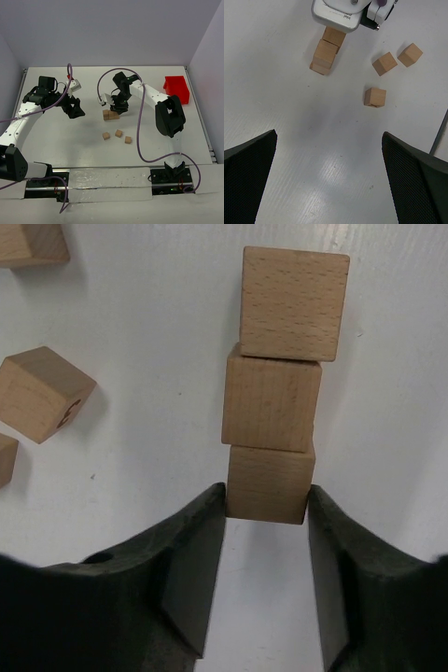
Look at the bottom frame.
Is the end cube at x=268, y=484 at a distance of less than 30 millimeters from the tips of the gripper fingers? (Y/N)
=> Y
